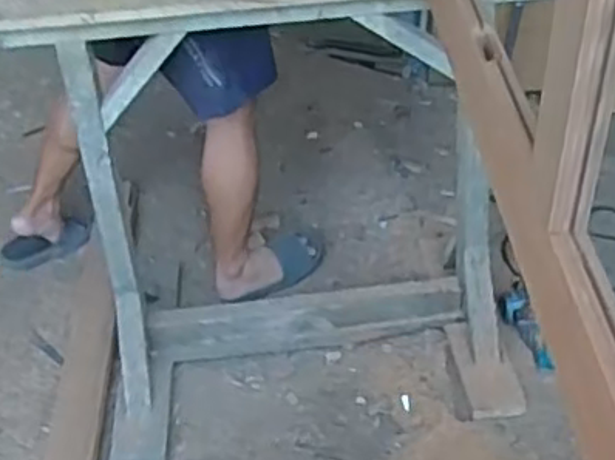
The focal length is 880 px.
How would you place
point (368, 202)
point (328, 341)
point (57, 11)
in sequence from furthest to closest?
point (368, 202) → point (328, 341) → point (57, 11)

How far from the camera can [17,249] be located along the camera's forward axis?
228.8 centimetres

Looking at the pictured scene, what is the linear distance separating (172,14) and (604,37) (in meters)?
0.971

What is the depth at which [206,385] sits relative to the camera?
1949 mm

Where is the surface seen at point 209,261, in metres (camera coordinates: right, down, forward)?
(-0.257, 0.083, 2.321)

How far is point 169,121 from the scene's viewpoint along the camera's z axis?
8.785 feet

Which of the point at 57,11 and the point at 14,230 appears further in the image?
the point at 14,230

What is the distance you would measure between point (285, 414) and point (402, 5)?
88.2 centimetres

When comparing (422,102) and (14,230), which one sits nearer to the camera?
(14,230)

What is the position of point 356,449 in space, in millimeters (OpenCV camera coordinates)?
(99, 448, 1789)

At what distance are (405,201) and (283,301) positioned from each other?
22.11 inches

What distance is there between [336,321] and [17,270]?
850 mm

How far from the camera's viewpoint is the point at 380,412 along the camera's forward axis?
185.1 cm

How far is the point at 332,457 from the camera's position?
1.782 meters

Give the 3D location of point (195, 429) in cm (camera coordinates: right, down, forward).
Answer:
(-23.5, 42.1, 185.3)

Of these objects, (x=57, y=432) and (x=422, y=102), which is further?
(x=422, y=102)

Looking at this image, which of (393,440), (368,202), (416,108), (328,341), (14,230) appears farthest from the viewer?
(416,108)

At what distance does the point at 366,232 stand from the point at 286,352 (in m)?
0.461

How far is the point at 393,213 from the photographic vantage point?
2402 mm

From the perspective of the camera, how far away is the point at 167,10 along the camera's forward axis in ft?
4.957

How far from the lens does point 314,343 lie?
6.596ft

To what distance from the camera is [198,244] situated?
93.23 inches

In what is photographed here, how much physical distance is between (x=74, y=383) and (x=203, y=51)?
79.8 cm
